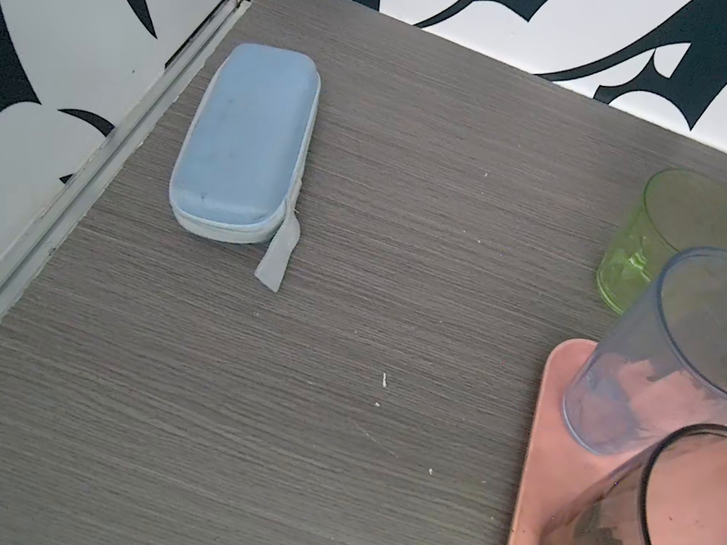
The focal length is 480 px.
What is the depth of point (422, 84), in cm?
47.9
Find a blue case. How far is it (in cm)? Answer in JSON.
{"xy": [242, 155], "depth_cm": 34.7}
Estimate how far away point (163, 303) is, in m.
0.33
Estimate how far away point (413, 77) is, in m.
0.48
